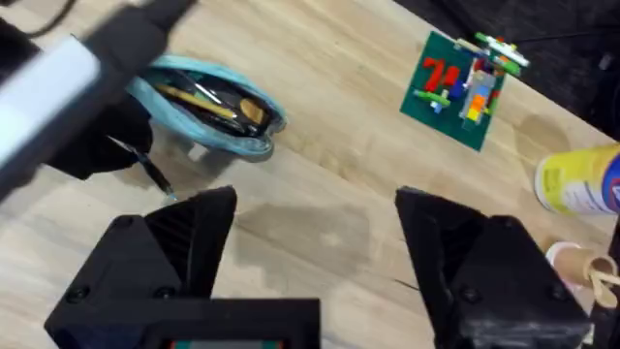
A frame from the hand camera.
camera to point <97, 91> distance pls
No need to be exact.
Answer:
~18 cm
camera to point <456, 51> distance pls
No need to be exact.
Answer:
~61 cm
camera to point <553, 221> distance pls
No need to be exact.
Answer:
~61 cm
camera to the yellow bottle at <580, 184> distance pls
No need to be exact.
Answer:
~53 cm
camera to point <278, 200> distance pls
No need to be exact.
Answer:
~52 cm
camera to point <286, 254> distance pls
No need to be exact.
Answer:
~52 cm
